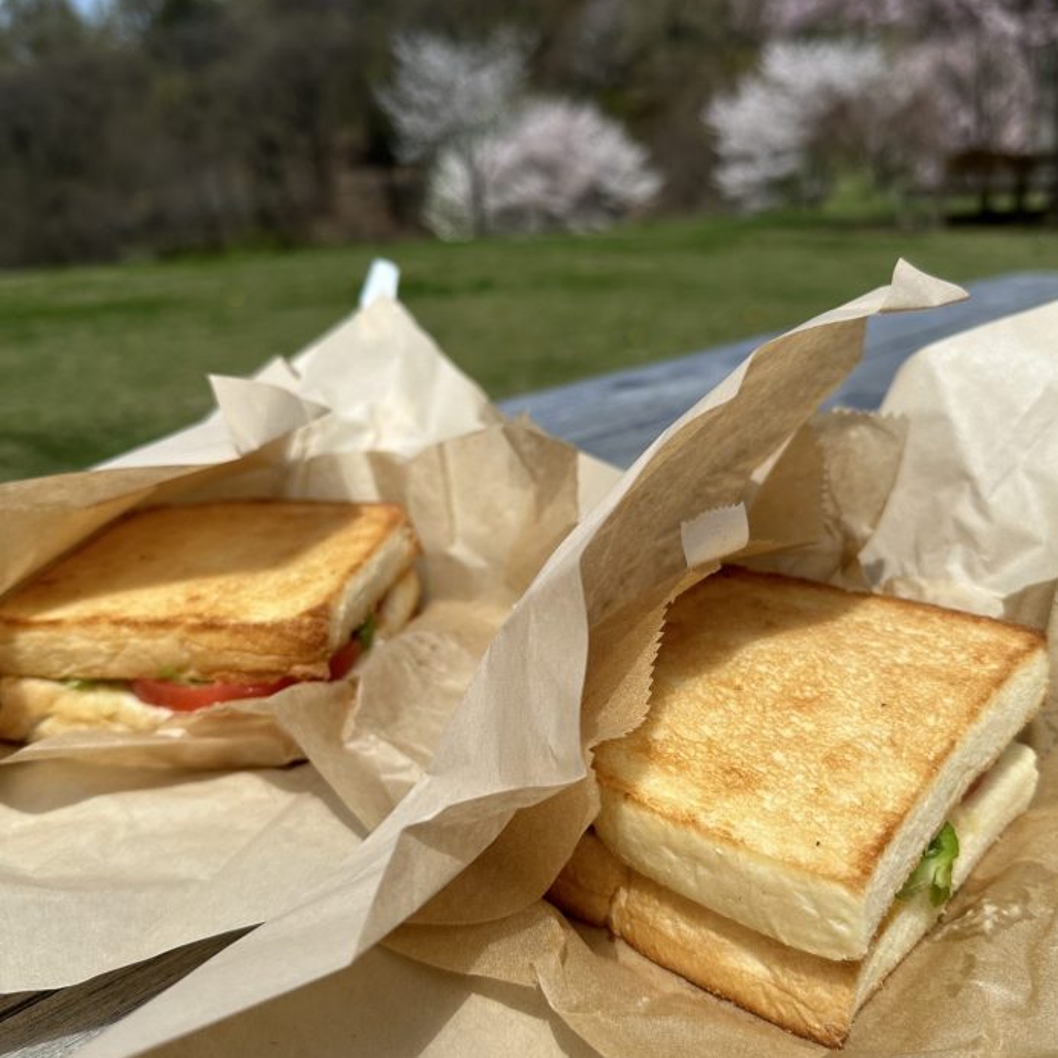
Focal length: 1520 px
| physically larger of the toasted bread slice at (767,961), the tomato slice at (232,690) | The toasted bread slice |
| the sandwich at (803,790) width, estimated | 4.8 inches |
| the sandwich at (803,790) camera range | 14.8 inches |
